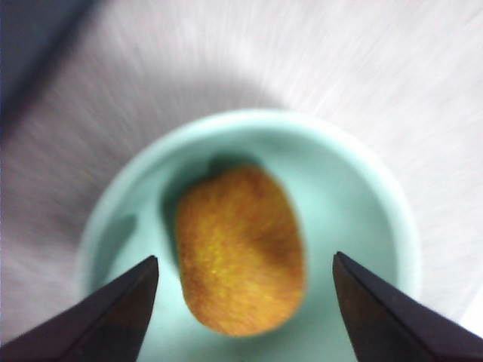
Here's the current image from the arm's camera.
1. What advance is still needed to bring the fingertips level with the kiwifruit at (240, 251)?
Approximately 0.6 centimeters.
